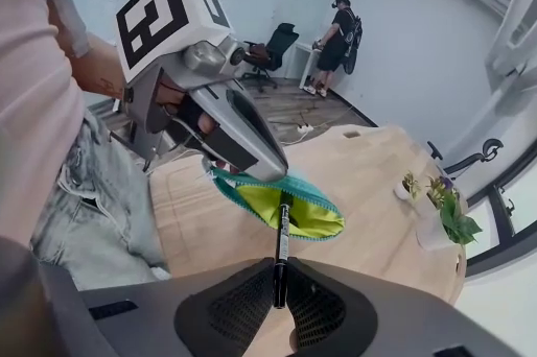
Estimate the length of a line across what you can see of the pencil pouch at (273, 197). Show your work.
Real span: about 15.0 cm
Edge pixels: (210, 168), (343, 229)
Span in pixels = sqrt((343 - 210)^2 + (229 - 168)^2) = 146 px
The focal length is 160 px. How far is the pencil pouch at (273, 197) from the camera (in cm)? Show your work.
Depth = focal length * real span / span in pixels = 160 * 15.0 / 146 = 16.4 cm
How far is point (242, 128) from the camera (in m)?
0.11
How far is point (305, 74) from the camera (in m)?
2.68
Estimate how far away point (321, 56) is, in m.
2.33
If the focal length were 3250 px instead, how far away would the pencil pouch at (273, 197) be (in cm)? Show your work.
Depth = focal length * real span / span in pixels = 3250 * 15.0 / 146 = 333.9 cm
